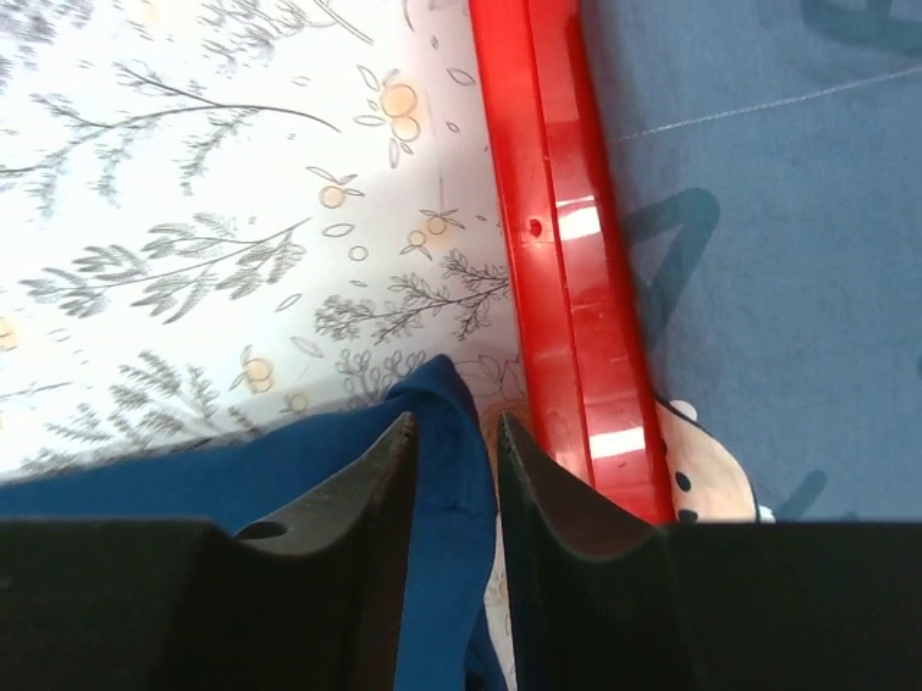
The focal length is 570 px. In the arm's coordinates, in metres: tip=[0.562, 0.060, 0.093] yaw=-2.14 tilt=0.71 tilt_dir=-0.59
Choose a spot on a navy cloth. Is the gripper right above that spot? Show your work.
Navy cloth: at (232, 485)
Going straight down, the gripper lands at: (455, 371)
Error right in the picture: about -0.085 m
Error up in the picture: about -0.042 m
Picture right, in the arm's axes = (cos(yaw), sin(yaw)) = (cos(-2.14), sin(-2.14)) = (-0.539, -0.842)
Picture up, in the arm's axes = (-sin(yaw), cos(yaw)) = (0.842, -0.539)
Move = error right * picture right + error up * picture up = -0.085 * (-0.539, -0.842) + (-0.042) * (0.842, -0.539) = (0.010, 0.094) m
New position = tip + move = (0.562, 0.060) + (0.010, 0.094) = (0.572, 0.154) m
Distance to move = sqrt(0.010^2 + 0.094^2) = 0.095 m
Lined up (within 0.02 m)? 0.095 >= 0.02, so no
